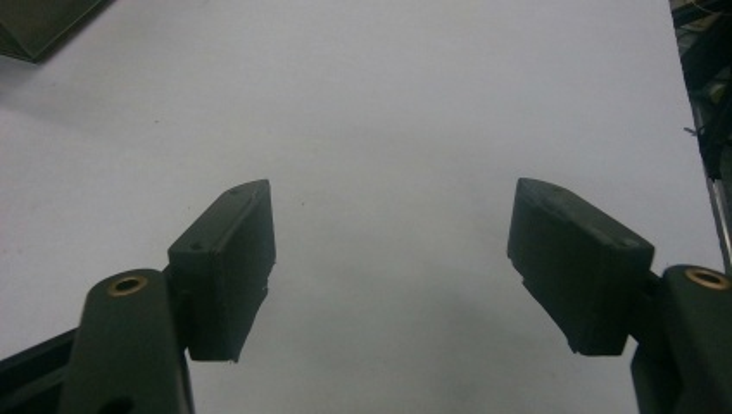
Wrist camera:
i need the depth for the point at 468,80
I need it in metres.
The point at 468,80 has a depth from the camera of 0.183 m.
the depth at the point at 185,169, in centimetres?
Relative to the camera, the point at 185,169 sits at a depth of 15.0 cm.
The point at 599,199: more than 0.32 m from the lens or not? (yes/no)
no
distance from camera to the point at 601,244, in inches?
The depth of the point at 601,244 is 2.7 in.
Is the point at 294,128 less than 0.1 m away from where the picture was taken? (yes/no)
no
